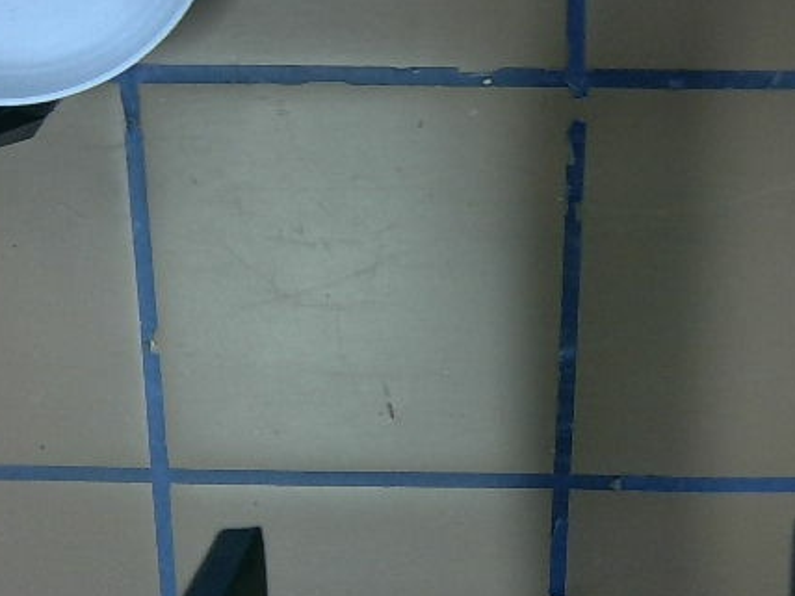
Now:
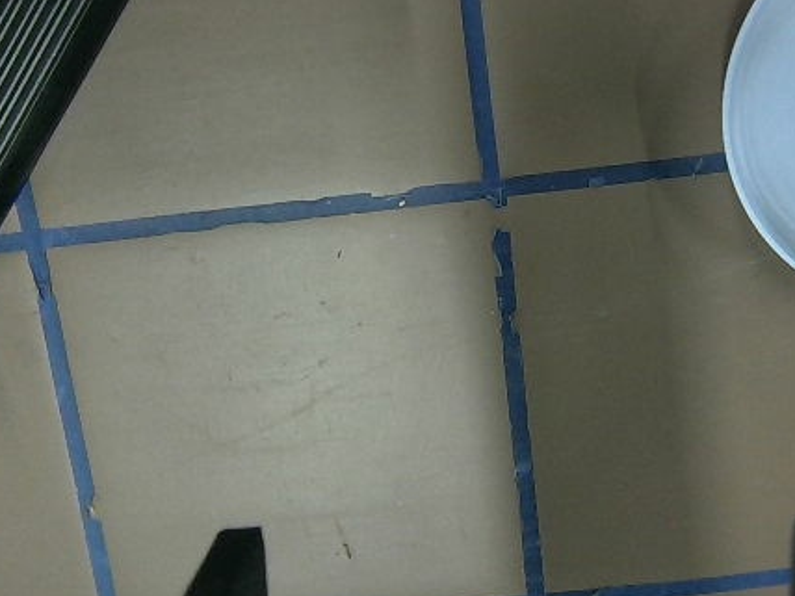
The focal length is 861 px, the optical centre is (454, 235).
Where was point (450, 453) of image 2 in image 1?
[499, 330]
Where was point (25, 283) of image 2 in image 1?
[114, 114]
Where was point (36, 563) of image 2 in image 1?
[91, 389]
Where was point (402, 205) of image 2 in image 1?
[487, 83]
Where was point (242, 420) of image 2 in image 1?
[306, 274]
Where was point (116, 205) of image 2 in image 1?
[213, 49]
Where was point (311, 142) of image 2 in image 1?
[408, 10]
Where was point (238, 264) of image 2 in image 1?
[323, 122]
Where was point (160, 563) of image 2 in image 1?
[210, 403]
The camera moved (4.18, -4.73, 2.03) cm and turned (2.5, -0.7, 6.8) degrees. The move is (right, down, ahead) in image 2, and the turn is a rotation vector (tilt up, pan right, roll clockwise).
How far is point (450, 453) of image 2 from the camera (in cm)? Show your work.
Match in image 1: (499, 330)
Lens distortion: small
Corrected for the turn = (499, 330) rotated by (-2.5, 0.7, -6.8) degrees = (523, 362)
Shift in y = 362 - 453 = -91 px
Pixels from centre = 362 - 235 = 127 px
Depth = (focal length × move down - pixels from centre × move ahead) / shift = (861 × (-4.73) - 127 × 2.03) / (-91) = (-4072.53 - 257.81) / (-91) = -4330.34 / (-91) = 47.6 cm
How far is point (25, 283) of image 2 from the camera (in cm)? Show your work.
Match in image 1: (114, 114)
Lens distortion: small
Corrected for the turn = (114, 114) rotated by (-2.5, 0.7, -6.8) degrees = (118, 193)
Shift in x = 118 - 25 = 93 px
Pixels from centre = 118 - 454 = -336 px
Depth = (focal length × move right - pixels from centre × move ahead) / shift = (861 × 4.18 - (-336) × 2.03) / 93 = (3598.98 - (-682.08)) / 93 = 4281.06 / 93 = 46.0 cm
